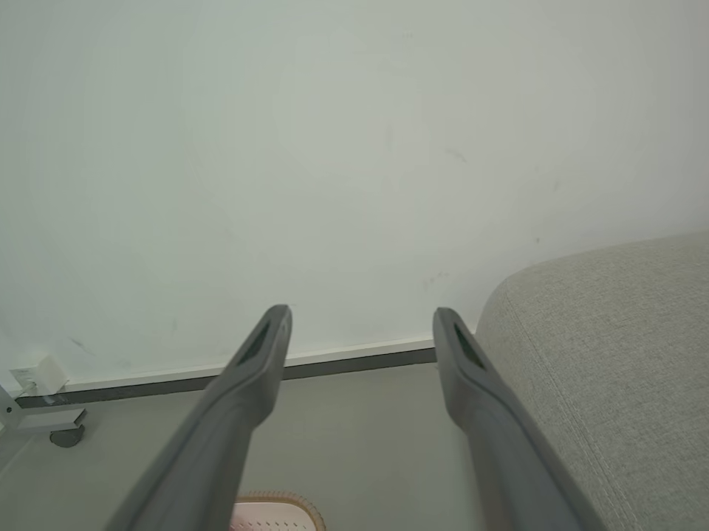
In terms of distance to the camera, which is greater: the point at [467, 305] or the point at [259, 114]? The point at [467, 305]
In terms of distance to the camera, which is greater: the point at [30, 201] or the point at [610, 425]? The point at [30, 201]
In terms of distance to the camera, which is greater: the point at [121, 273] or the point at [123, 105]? The point at [121, 273]
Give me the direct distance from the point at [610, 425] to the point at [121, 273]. About 33.0 inches
